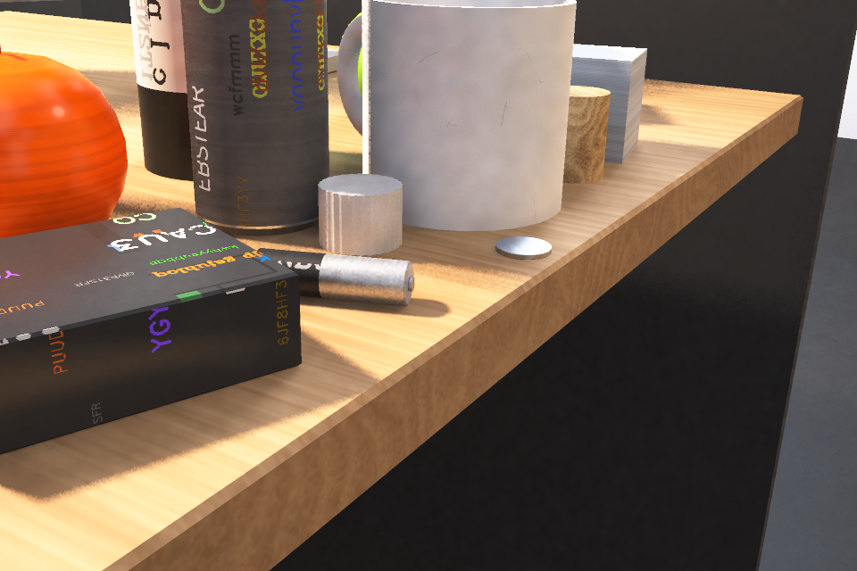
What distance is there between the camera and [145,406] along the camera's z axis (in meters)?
0.23

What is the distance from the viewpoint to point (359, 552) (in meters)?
1.17

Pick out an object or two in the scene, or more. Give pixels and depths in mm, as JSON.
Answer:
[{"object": "cap", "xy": [360, 214], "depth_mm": 336}, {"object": "mug", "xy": [463, 106], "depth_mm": 353}]

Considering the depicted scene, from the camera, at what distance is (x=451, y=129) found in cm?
35.7

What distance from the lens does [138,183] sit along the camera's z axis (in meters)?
0.42

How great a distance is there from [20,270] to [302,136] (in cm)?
13.1

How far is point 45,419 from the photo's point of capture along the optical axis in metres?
0.22

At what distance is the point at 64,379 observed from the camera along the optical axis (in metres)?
0.22

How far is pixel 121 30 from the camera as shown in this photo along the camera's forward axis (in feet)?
3.13

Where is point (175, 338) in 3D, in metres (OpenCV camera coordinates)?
(-0.062, 0.013, 0.231)

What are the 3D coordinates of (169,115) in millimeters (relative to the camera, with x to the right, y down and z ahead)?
(-116, -76, 422)

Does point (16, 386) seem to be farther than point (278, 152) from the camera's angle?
No

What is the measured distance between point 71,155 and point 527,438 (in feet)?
2.63

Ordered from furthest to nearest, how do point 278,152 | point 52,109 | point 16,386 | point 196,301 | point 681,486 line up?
point 681,486 → point 278,152 → point 52,109 → point 196,301 → point 16,386

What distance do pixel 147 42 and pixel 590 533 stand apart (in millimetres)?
788

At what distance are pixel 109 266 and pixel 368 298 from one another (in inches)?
3.17

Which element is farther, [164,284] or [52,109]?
[52,109]

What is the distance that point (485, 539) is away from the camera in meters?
1.12
